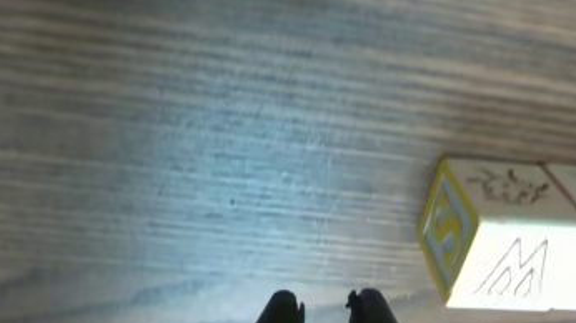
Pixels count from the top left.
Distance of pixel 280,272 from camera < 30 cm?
yes
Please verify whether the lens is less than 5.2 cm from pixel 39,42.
no
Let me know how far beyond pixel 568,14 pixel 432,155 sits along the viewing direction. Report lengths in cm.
around 2.1 cm
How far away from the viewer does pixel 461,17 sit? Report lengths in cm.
around 12.8 cm
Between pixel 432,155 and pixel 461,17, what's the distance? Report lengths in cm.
around 4.0 cm
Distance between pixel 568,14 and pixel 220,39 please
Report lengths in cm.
around 8.6 cm
